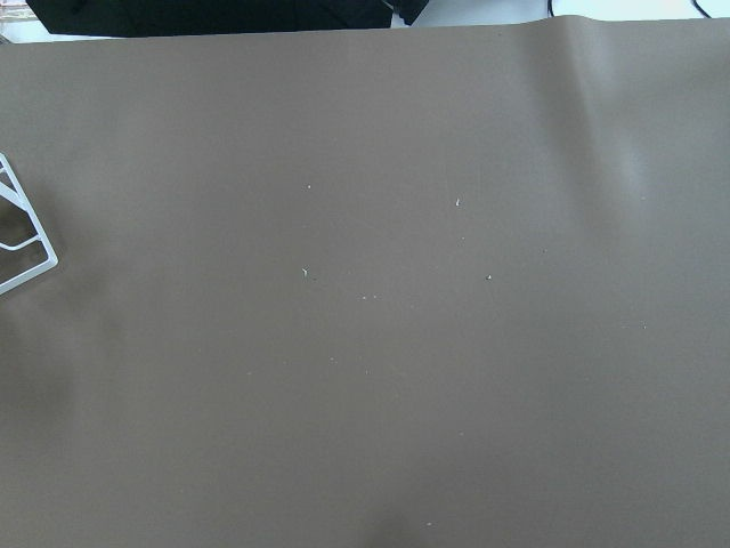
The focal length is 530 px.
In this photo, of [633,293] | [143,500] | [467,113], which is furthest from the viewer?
[467,113]

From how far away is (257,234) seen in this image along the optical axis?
0.50 m

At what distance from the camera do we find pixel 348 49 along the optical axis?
55.5cm

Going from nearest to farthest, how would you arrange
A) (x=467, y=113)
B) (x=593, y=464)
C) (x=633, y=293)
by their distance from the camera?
(x=593, y=464)
(x=633, y=293)
(x=467, y=113)

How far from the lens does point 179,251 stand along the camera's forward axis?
0.49 m

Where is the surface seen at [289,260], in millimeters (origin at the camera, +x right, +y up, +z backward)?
(-71, 15, -495)

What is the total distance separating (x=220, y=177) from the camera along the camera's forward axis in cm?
51.1

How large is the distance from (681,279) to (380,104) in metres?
0.34

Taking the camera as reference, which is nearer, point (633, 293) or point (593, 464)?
point (593, 464)

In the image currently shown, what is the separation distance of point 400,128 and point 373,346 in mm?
222

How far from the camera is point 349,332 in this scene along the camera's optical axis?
0.48 metres

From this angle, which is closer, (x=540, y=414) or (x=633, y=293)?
(x=540, y=414)

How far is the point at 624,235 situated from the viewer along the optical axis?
20.65 inches

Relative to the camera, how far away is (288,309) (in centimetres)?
48.4

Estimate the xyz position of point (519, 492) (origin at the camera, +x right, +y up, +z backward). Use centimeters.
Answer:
(13.3, -18.6, -45.8)

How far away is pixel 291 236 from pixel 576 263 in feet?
0.91

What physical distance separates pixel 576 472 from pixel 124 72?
573mm

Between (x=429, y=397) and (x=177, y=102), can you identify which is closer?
(x=429, y=397)

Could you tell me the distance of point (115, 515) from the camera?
1.421ft

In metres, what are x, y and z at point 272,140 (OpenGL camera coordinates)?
(-0.092, 0.134, -0.524)

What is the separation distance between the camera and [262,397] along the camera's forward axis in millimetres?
463

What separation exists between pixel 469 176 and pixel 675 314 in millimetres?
238

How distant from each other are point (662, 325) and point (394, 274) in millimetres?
260
